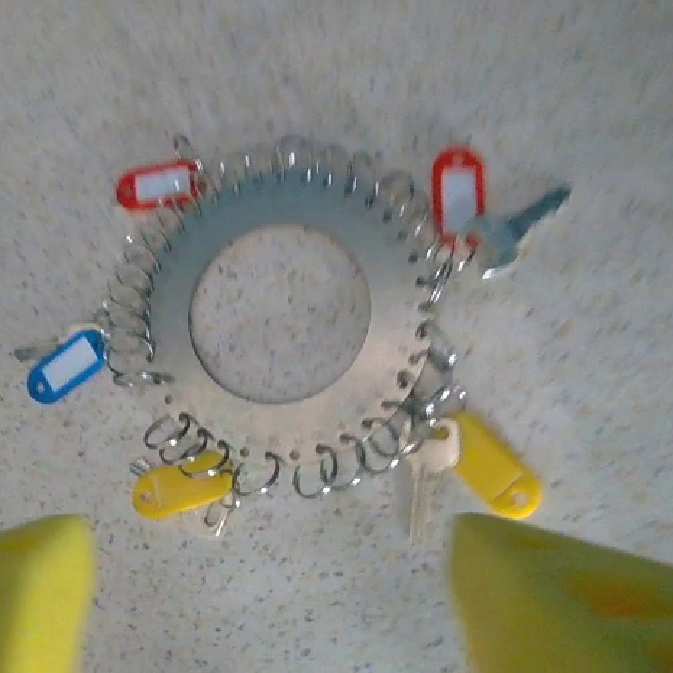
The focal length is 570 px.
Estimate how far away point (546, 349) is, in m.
0.232
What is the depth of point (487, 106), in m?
0.261
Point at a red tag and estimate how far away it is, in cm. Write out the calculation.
Position in the image: (458, 180)
Edge pixels: (458, 146), (458, 230)
Span in the image = 230 − 146 = 84 px
Actual span ≈ 3.9 cm
Depth = focal length × actual span / span in the image = 570 × 3.9 / 84 = 26.5 cm
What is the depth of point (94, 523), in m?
0.267
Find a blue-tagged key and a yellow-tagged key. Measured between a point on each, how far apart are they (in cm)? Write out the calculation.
Blue-tagged key: at (78, 358), depth ≈ 28.5 cm
Yellow-tagged key: at (491, 469), depth ≈ 22.5 cm
Difference across the image ≈ 18.8 cm
Depth difference = 28.5 − 22.5 = 6.0 cm
Straight-line distance = √(difference across the image² + depth difference²) = √(18.8² + 6.0²) = 19.7 cm
